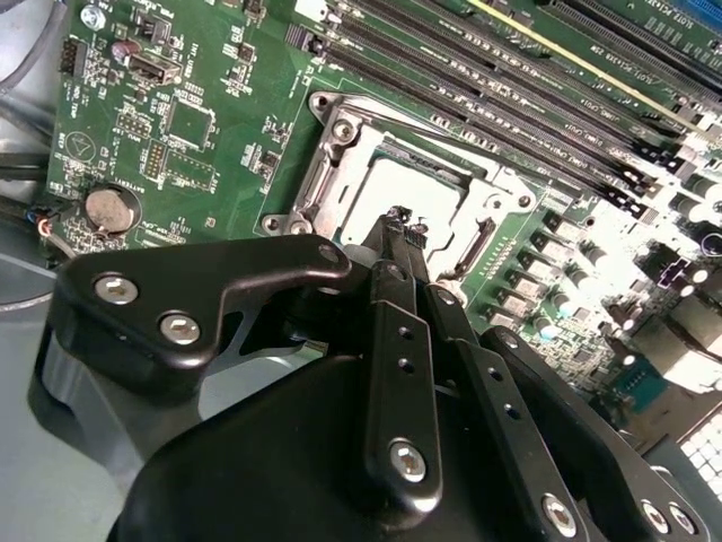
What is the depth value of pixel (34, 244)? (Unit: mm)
213 millimeters.

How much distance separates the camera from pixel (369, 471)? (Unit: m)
0.063 meters.

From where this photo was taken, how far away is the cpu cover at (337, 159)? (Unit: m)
0.180 meters.

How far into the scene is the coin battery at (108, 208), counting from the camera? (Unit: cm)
19.0 centimeters.

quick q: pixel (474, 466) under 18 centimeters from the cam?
Yes.

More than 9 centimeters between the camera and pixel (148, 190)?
Yes.

